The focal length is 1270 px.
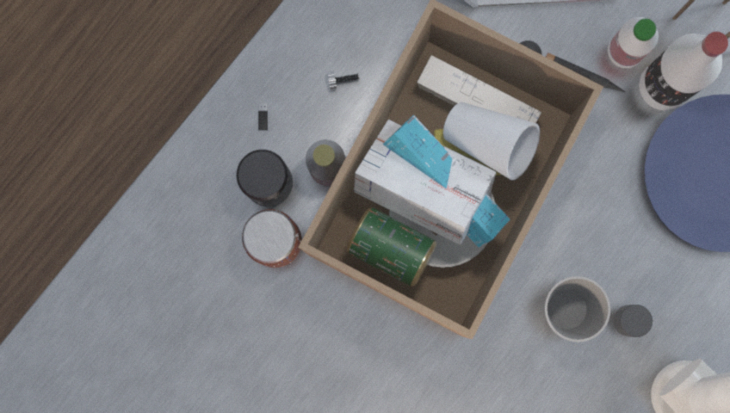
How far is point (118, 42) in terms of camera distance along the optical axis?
2.587m

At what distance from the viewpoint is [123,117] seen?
8.445 ft

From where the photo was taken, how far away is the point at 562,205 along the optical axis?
190.5 centimetres

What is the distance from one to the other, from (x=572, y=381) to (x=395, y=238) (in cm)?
35.7

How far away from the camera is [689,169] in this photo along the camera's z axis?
6.243 feet

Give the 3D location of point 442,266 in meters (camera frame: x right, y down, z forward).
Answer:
(0.112, 0.087, 1.843)

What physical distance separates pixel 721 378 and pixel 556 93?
0.463m

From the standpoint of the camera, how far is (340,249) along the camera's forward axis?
1.901 metres

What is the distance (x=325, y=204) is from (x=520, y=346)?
40.5 cm

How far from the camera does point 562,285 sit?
1826mm

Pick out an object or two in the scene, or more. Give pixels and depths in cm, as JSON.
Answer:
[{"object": "bottle", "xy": [683, 70], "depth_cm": 170.8}, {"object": "cup", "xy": [578, 309], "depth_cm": 188.7}]

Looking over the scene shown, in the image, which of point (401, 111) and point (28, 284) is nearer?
point (401, 111)

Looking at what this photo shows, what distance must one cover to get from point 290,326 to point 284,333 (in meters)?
0.014

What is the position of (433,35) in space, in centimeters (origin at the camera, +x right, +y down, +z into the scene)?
(10.1, -25.2, 187.0)

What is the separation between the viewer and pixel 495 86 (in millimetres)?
1919

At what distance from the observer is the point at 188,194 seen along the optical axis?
1.915m

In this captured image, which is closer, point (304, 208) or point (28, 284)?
point (304, 208)
